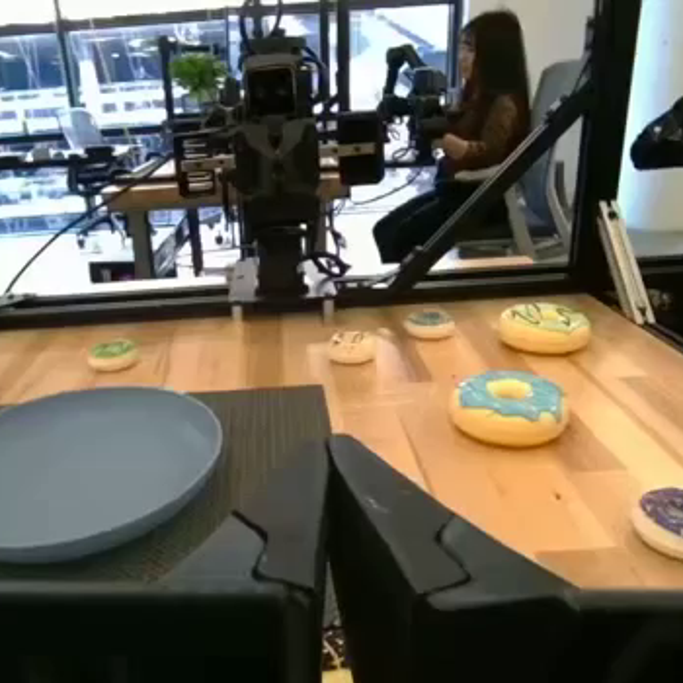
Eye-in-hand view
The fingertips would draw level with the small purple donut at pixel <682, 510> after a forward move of 20 cm.
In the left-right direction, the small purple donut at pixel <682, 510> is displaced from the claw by 22 cm right.
